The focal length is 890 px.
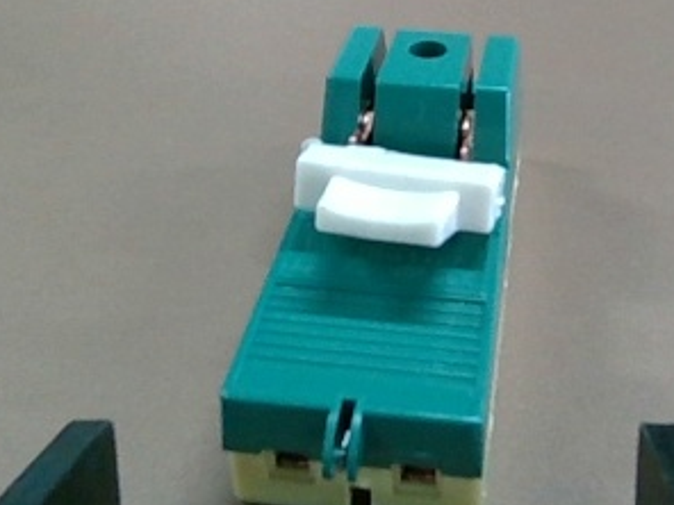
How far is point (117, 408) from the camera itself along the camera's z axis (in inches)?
7.37

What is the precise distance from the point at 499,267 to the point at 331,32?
169 mm

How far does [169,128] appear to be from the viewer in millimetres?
269

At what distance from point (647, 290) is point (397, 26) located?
0.512 ft

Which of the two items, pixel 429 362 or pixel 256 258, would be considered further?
pixel 256 258

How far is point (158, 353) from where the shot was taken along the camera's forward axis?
0.198 metres

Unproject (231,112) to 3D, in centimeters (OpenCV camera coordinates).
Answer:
(-3.2, -4.3, 27.4)

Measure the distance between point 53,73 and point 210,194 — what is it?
0.094 m

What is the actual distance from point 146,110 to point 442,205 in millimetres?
149

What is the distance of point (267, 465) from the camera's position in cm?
15.7

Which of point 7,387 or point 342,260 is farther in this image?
point 7,387

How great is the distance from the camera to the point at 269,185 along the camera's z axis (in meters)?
0.244

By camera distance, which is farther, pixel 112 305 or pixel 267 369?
pixel 112 305

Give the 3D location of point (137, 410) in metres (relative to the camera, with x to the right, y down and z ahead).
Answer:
(-0.039, 0.031, 0.186)

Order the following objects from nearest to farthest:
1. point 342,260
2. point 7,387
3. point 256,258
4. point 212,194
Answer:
point 342,260
point 7,387
point 256,258
point 212,194

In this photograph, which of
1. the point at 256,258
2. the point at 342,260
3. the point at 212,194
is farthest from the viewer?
the point at 212,194

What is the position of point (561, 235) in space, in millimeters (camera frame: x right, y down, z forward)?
(57, -4, 219)

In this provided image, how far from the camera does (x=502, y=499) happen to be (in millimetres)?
163

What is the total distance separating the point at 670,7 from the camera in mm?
320

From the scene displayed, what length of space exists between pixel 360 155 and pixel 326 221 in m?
0.017

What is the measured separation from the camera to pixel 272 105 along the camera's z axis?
27.7cm

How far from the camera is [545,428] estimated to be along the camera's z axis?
0.174 metres

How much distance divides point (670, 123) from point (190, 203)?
0.467 ft
